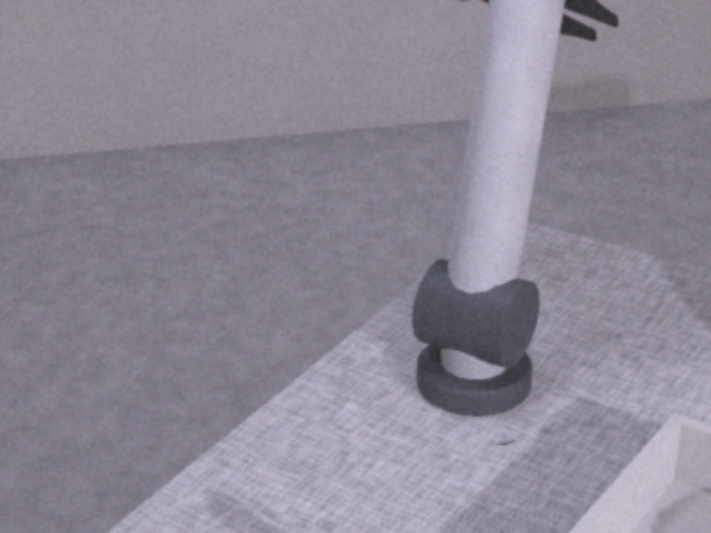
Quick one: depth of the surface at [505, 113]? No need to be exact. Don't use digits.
Five feet

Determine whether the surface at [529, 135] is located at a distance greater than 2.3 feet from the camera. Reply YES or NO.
YES

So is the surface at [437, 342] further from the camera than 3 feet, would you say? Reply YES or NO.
YES

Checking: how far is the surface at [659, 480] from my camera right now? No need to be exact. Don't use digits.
Five feet

